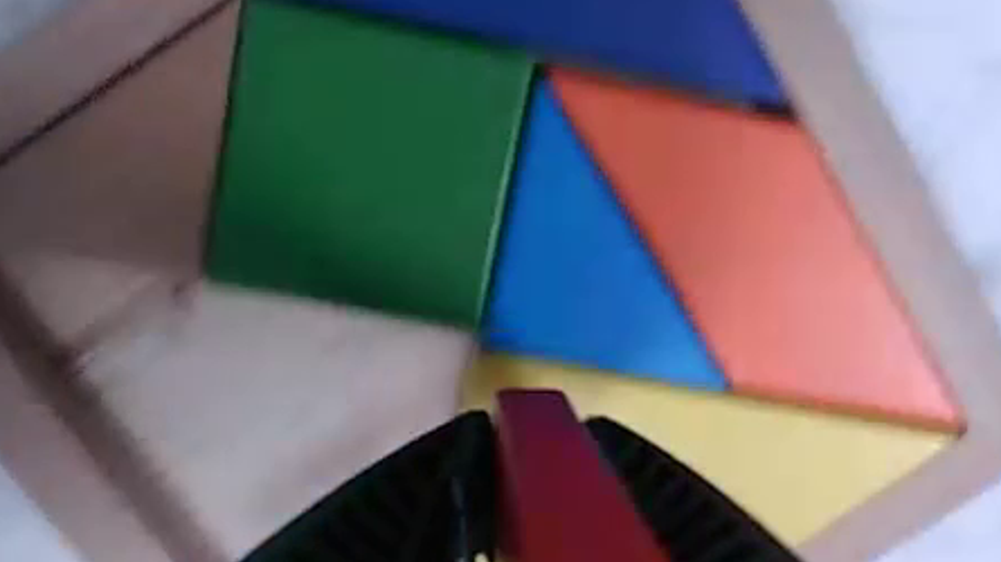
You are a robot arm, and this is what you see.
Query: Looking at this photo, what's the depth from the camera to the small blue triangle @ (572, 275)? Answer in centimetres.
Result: 14.8 cm.
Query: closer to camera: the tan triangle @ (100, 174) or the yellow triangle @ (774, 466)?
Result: The tan triangle.
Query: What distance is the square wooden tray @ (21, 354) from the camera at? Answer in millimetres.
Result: 143 mm.
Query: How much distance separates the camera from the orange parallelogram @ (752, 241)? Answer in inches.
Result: 6.0 in.
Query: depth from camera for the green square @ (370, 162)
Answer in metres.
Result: 0.140 m.
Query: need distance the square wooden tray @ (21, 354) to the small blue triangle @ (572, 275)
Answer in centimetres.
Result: 7.8 cm.
